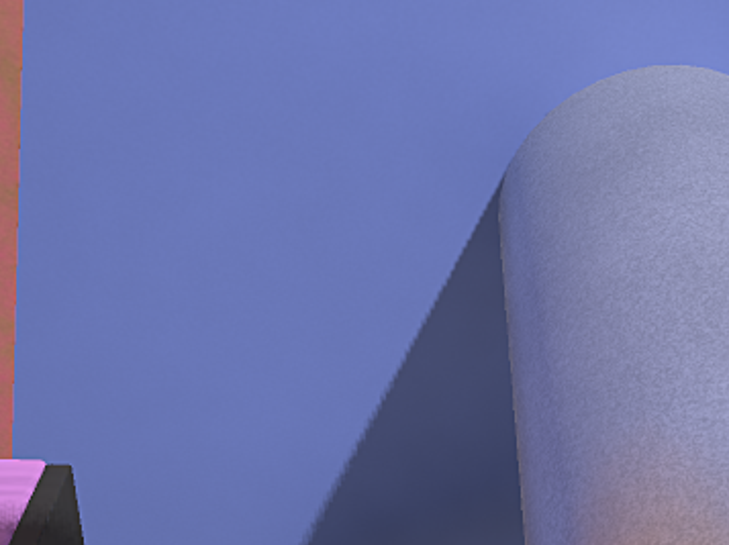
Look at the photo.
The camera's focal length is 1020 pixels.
**What's the distance between pixel (476,525) and pixel (203,131), in centimetres? Tell me briefly.**
A string stretched from pixel (476,525) to pixel (203,131) would measure 10.3 cm.

**How distant is pixel (176,254) from pixel (407,164), in centimetres? Tell me briefly.**
The vector from pixel (407,164) to pixel (176,254) has a length of 4.1 cm.

**Where along the depth axis is pixel (47,219), counting from the camera, in centimetres? Tell me briefly.**
From the lens, pixel (47,219) is about 16.2 cm away.

